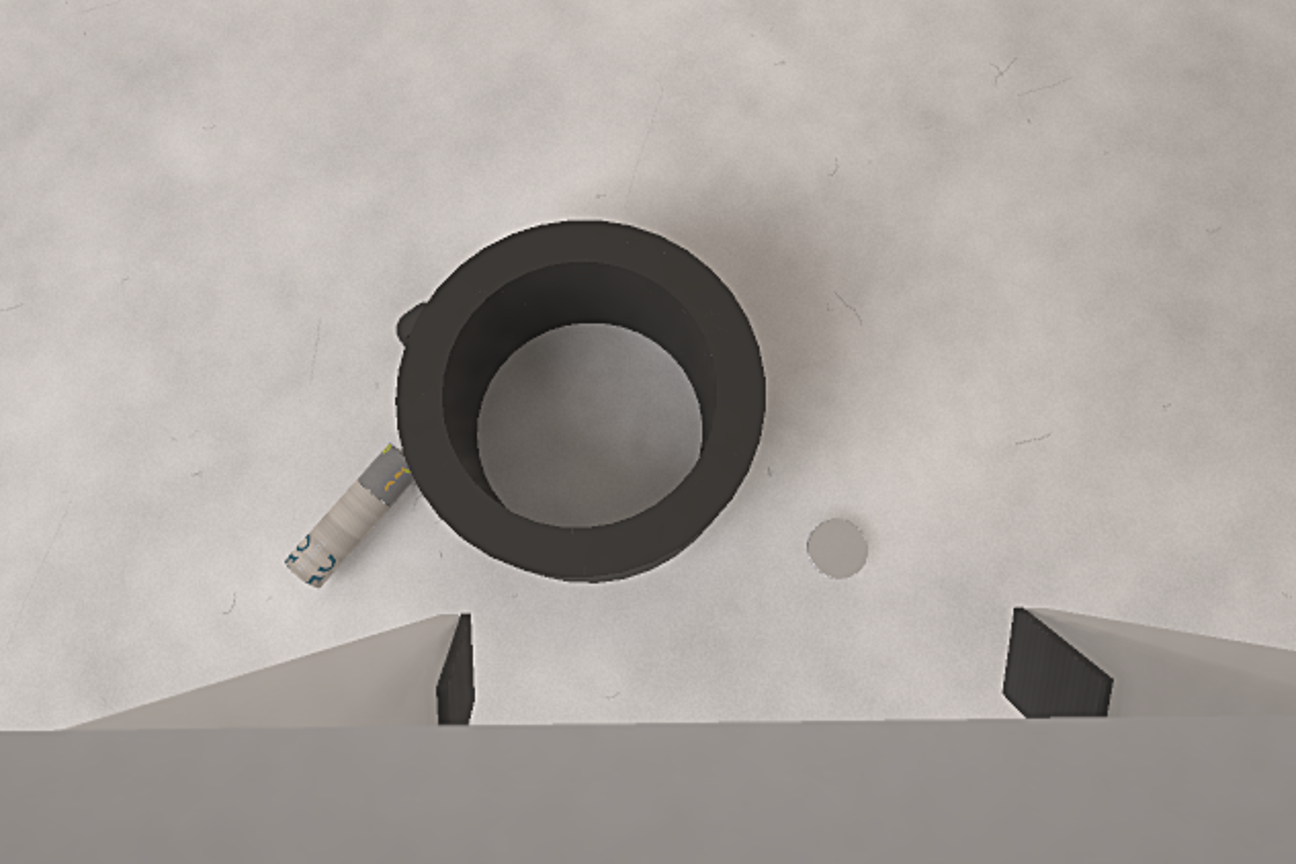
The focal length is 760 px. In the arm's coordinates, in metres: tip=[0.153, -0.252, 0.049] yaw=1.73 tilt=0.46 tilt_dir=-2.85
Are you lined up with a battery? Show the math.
Battery: at (351, 519)
Spot straight below the gripper: (682, 627)
Error right in the image ≈ -0.104 m
Error up in the image ≈ 0.034 m
Image right, in the arm's axes = (cos(yaw), sin(yaw)) = (cos(1.73), sin(1.73)) = (-0.159, 0.987)
Image up, in the arm's axes = (-sin(yaw), cos(yaw)) = (-0.987, -0.159)
Move = error right * image right + error up * image up = -0.104 * (-0.159, 0.987) + 0.034 * (-0.987, -0.159) = (-0.017, -0.108) m
Goal = tip + move = (0.153, -0.252) + (-0.017, -0.108) = (0.136, -0.360) m
Length of the move = sqrt((-0.017)^2 + (-0.108)^2) = 0.109 m
Lined up (within 0.02 m)? 0.109 >= 0.02, so no
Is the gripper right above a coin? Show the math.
Coin: at (836, 549)
Spot straight below the gripper: (682, 627)
Error right in the image ≈ 0.049 m
Error up in the image ≈ 0.023 m
Image right, in the arm's axes = (cos(yaw), sin(yaw)) = (cos(1.73), sin(1.73)) = (-0.159, 0.987)
Image up, in the arm's axes = (-sin(yaw), cos(yaw)) = (-0.987, -0.159)
Move = error right * image right + error up * image up = 0.049 * (-0.159, 0.987) + 0.023 * (-0.987, -0.159) = (-0.030, 0.045) m
Goal = tip + move = (0.153, -0.252) + (-0.030, 0.045) = (0.123, -0.207) m
Length of the move = sqrt((-0.030)^2 + 0.045^2) = 0.054 m
Lined up (within 0.02 m)? 0.054 >= 0.02, so no
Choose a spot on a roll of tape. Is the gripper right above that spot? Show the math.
Roll of tape: at (535, 304)
Spot straight below the gripper: (682, 627)
Error right in the image ≈ -0.045 m
Error up in the image ≈ 0.099 m
Image right, in the arm's axes = (cos(yaw), sin(yaw)) = (cos(1.73), sin(1.73)) = (-0.159, 0.987)
Image up, in the arm's axes = (-sin(yaw), cos(yaw)) = (-0.987, -0.159)
Move = error right * image right + error up * image up = -0.045 * (-0.159, 0.987) + 0.099 * (-0.987, -0.159) = (-0.091, -0.060) m
Goal = tip + move = (0.153, -0.252) + (-0.091, -0.060) = (0.062, -0.312) m
Length of the move = sqrt((-0.091)^2 + (-0.060)^2) = 0.109 m
Lined up (within 0.02 m)? 0.109 >= 0.02, so no
